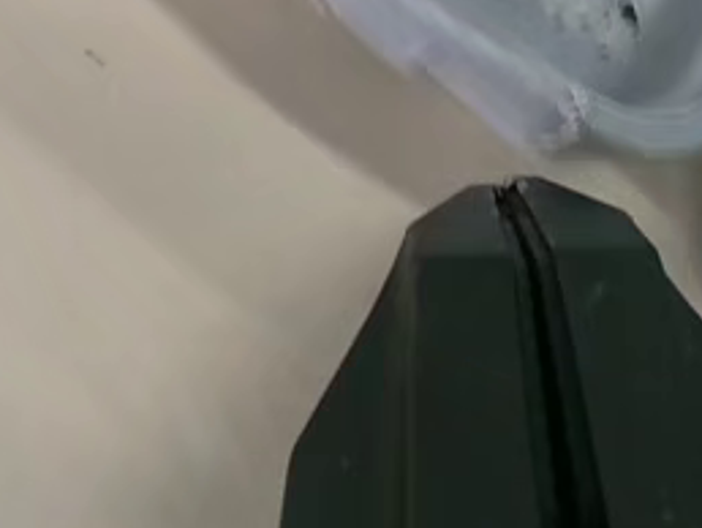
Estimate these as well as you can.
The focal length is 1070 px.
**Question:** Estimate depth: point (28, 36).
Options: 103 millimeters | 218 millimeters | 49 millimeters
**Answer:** 103 millimeters

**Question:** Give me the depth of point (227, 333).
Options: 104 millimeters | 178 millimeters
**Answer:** 104 millimeters

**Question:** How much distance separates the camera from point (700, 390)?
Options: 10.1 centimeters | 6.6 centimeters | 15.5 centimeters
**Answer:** 6.6 centimeters

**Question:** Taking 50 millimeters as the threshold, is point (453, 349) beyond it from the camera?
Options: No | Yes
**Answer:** Yes

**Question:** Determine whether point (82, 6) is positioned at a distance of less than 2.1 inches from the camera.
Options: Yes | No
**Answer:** No

